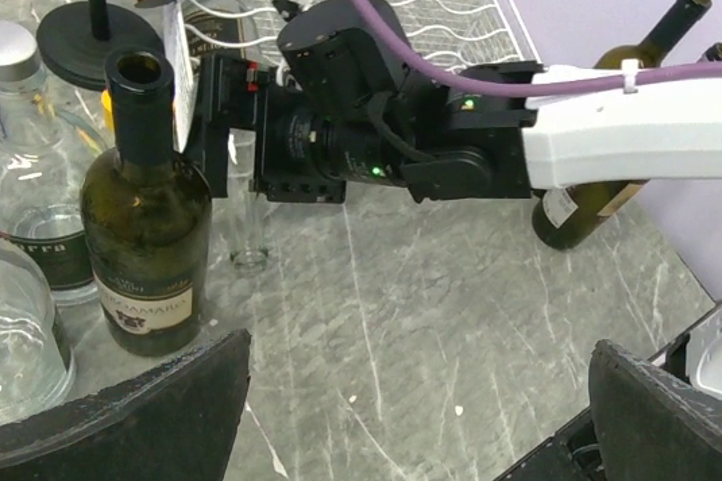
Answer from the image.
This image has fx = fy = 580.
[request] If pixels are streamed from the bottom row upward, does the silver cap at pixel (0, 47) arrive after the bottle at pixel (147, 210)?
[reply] yes
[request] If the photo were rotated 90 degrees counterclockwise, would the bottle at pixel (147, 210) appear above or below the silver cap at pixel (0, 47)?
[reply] above
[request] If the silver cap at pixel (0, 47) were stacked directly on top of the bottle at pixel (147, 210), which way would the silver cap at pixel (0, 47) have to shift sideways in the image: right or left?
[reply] right
